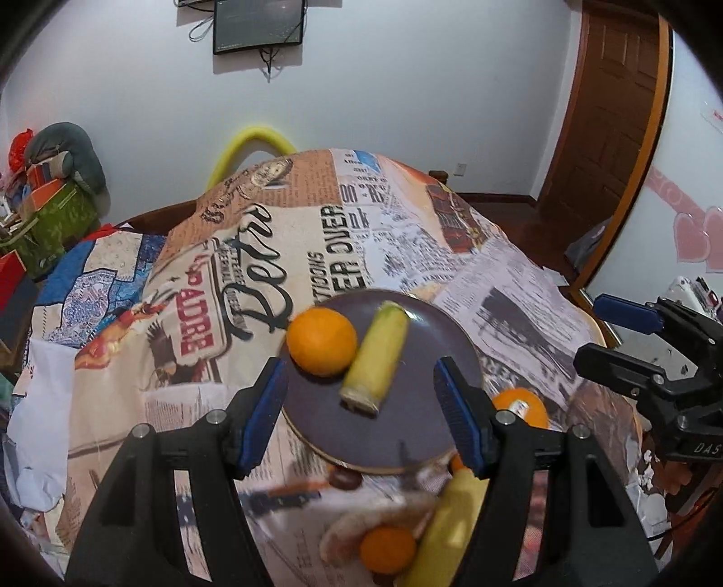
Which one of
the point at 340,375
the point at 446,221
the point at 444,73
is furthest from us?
the point at 444,73

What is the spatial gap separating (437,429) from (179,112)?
4.919ft

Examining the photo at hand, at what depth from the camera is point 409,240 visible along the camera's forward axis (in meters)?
0.433

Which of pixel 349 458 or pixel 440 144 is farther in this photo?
pixel 440 144

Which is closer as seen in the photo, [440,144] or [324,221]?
[324,221]

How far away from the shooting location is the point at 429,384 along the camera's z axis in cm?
24.8

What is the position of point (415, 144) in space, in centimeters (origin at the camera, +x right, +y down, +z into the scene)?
(30.9, -86.1, 145.1)

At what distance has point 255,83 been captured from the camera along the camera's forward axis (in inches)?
37.29

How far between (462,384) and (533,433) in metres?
0.034

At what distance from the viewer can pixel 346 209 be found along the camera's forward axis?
0.487 metres

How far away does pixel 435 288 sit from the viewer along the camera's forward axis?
1.120 feet

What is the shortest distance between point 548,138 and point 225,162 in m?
2.299

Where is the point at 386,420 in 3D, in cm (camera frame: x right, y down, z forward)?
(2.1, 11.2, 22.2)

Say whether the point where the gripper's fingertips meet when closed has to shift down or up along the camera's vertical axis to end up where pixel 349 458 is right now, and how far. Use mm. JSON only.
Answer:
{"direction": "down", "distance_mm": 93}

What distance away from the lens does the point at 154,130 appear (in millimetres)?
889

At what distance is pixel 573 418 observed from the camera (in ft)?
0.712

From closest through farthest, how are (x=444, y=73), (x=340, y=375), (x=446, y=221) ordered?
1. (x=340, y=375)
2. (x=446, y=221)
3. (x=444, y=73)

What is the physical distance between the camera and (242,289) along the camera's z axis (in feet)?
1.086

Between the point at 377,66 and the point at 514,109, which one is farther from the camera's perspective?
the point at 514,109

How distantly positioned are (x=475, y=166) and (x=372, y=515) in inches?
78.87

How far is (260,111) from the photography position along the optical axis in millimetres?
1061

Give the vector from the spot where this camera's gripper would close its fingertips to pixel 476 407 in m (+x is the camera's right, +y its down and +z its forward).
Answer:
(0.037, 0.003, -0.051)

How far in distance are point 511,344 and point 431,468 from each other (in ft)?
0.572

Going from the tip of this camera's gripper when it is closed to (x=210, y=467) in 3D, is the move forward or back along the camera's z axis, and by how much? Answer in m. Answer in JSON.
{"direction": "back", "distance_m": 0.079}

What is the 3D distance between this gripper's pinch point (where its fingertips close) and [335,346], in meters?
0.099

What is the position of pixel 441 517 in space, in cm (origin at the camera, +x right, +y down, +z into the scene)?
(5.2, 15.0, 13.3)

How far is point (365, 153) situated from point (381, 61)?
2.944ft
